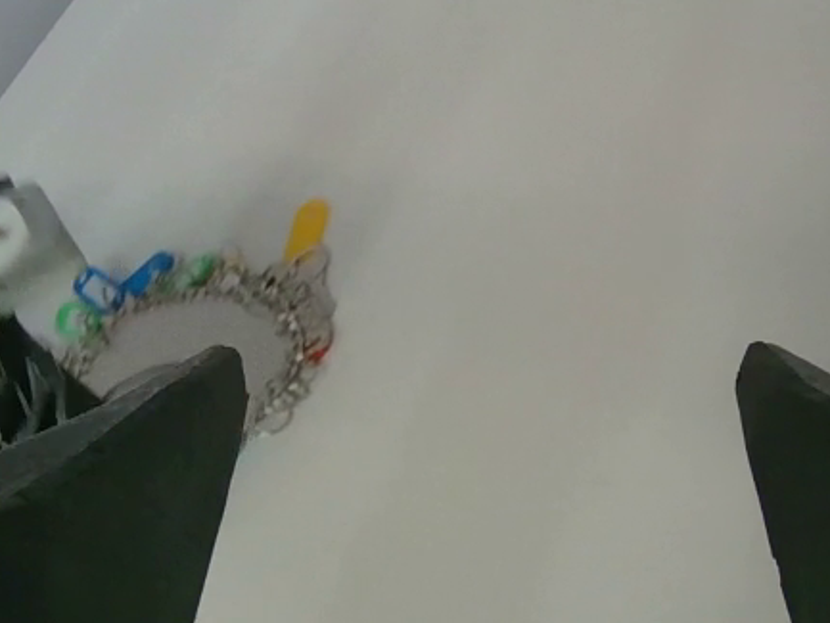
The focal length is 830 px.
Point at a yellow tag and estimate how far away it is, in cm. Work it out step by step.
Position in the image: (309, 225)
Edges: (298, 257), (318, 199)
Apparent size = √((318 - 298)² + (257 - 199)²) = 61 px
True size ≈ 4.0 cm
Distance = focal length × true size / apparent size = 830 × 4.0 / 61 = 54.4 cm
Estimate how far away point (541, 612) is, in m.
0.34
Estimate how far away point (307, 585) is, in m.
0.39
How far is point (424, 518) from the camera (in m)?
0.38
